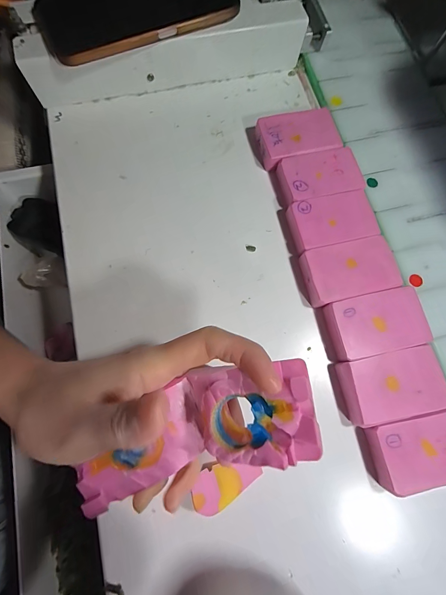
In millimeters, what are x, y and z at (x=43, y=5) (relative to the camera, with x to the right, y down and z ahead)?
(-156, -253, 244)

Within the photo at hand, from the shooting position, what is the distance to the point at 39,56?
0.755 ft

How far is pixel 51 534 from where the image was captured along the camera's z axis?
0.848 feet

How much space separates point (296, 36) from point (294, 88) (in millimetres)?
41

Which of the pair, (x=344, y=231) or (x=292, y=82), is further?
(x=292, y=82)

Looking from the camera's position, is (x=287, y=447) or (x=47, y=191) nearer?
(x=287, y=447)

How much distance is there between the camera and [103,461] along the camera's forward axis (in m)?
0.16

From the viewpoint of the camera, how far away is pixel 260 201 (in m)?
0.26

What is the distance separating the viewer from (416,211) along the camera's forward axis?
0.838 ft

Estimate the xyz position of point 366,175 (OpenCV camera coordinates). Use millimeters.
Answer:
(132, -112, 263)

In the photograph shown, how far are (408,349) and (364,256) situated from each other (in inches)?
2.96

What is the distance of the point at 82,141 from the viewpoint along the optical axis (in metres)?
0.27

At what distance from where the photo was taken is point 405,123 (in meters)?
0.28

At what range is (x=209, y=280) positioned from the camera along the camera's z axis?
0.24 meters

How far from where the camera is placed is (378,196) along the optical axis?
256 millimetres

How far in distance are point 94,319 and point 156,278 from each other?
0.06m

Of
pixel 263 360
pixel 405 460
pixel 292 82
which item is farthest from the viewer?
pixel 292 82

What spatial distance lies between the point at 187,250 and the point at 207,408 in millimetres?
138

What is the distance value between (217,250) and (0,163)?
28.0cm

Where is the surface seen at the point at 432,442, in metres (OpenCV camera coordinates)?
(0.143, 0.098, 0.201)

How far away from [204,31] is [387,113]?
7.40 inches

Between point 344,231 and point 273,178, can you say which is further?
point 273,178

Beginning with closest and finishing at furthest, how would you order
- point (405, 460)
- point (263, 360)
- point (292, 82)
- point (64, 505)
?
1. point (263, 360)
2. point (405, 460)
3. point (64, 505)
4. point (292, 82)
